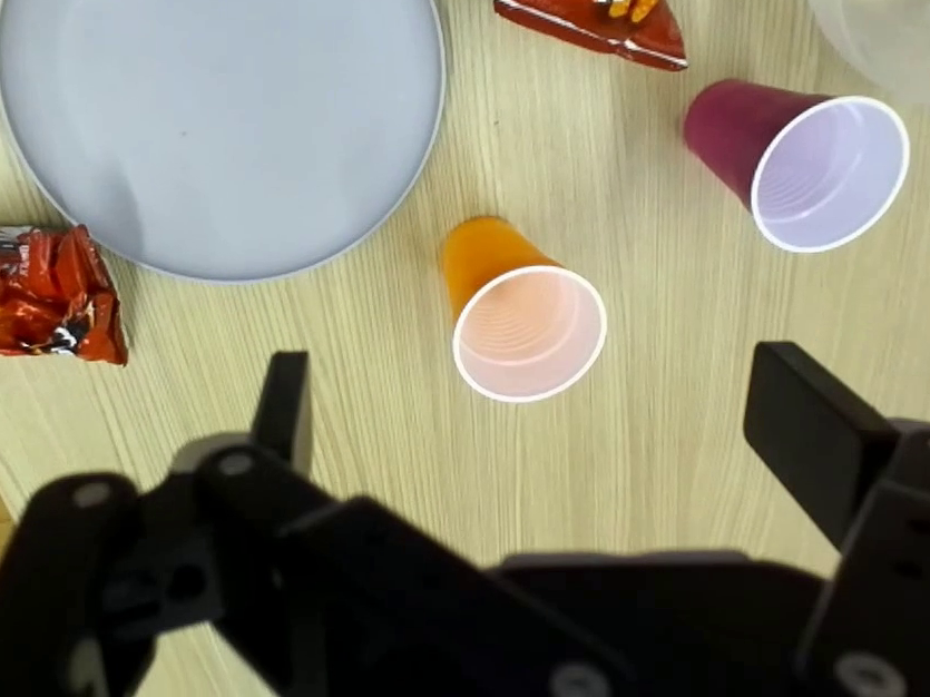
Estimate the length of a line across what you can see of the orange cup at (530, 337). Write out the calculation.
Actual span ≈ 11.0 cm
Opposite edges: (516, 229), (538, 398)
Span in the image = √((538 − 516)² + (398 − 229)²) = 170 px
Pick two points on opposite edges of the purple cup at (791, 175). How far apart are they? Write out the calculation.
Actual span ≈ 8.9 cm
Opposite edges: (782, 248), (803, 93)
Span in the image = √((803 − 782)² + (248 − 93)²) = 156 px
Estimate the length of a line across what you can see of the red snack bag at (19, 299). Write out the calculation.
Actual span ≈ 7.9 cm
Opposite edges: (15, 354), (26, 227)
Span in the image = √((26 − 15)² + (354 − 227)²) = 127 px
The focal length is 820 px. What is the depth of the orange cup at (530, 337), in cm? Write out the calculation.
Distance = focal length × actual span ÷ span in the image = 820 × 11.0 ÷ 170 = 53.1 cm
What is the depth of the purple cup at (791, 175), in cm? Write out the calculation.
Distance = focal length × actual span ÷ span in the image = 820 × 8.9 ÷ 156 = 46.8 cm
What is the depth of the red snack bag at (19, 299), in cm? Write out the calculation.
Distance = focal length × actual span ÷ span in the image = 820 × 7.9 ÷ 127 = 51.0 cm
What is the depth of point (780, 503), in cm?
73.8
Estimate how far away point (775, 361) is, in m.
0.150
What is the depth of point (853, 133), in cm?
47.4
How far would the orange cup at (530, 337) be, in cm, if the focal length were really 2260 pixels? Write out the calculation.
Distance = focal length × actual span ÷ span in the image = 2260 × 11.0 ÷ 170 = 146.2 cm
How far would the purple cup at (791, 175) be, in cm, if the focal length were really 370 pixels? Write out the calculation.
Distance = focal length × actual span ÷ span in the image = 370 × 8.9 ÷ 156 = 21.1 cm
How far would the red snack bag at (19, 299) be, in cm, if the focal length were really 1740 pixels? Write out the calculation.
Distance = focal length × actual span ÷ span in the image = 1740 × 7.9 ÷ 127 = 108.2 cm
